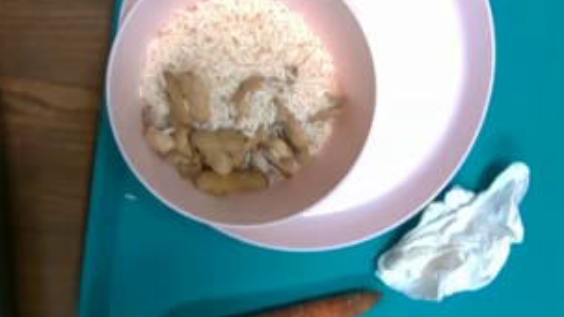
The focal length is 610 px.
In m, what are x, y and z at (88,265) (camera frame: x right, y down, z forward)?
(-0.100, 0.055, 0.306)

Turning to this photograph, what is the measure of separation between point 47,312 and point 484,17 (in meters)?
0.274

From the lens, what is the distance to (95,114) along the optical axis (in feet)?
1.025

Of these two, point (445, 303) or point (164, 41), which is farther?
point (445, 303)

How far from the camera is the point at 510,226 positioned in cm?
31.9

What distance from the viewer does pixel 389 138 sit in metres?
0.325

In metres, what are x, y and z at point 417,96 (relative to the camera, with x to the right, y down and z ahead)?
(0.071, -0.032, 0.324)

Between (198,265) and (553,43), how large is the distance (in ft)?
0.741

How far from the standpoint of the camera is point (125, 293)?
12.66 inches

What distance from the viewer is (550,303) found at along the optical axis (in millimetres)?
352

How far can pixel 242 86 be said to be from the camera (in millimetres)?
287

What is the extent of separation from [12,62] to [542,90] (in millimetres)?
280

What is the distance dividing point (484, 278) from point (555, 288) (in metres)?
0.061

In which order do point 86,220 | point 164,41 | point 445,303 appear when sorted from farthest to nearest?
point 445,303, point 86,220, point 164,41

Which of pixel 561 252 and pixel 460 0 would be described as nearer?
pixel 460 0

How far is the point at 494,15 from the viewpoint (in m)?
0.331

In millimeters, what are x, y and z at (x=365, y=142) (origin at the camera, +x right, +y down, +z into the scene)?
(38, -7, 280)

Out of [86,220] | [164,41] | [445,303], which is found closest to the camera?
[164,41]

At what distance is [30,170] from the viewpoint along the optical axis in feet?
1.020

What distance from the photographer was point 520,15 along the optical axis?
333 millimetres

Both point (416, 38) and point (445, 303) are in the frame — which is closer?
point (416, 38)

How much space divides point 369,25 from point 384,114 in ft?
0.151

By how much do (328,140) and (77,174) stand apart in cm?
13.2
